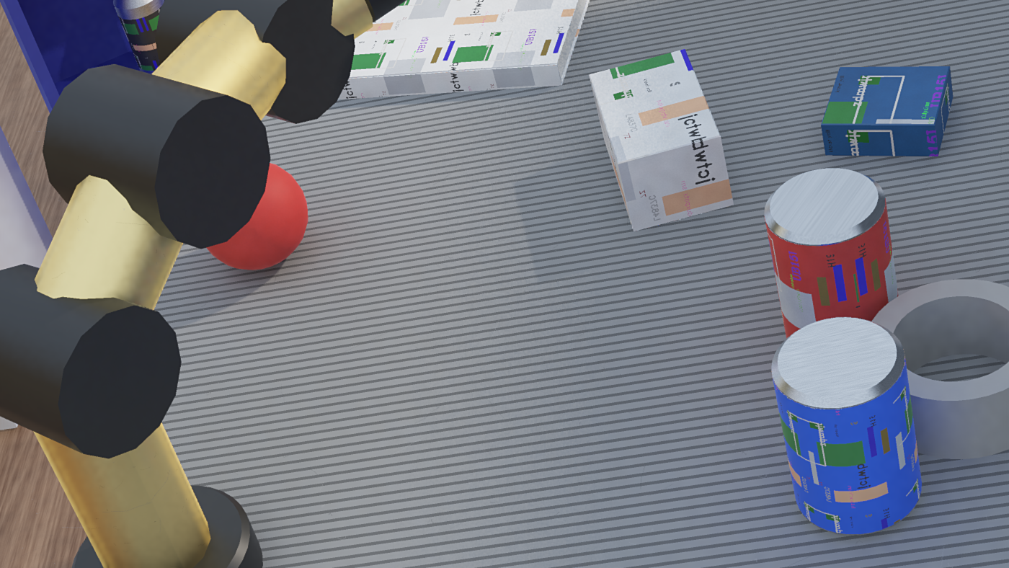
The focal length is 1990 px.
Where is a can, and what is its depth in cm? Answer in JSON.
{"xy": [847, 425], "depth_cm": 108.9}
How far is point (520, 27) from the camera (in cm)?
162.1
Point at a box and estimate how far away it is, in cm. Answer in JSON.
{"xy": [888, 111], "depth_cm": 140.8}
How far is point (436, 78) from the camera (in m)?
1.603
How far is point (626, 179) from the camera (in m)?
1.386
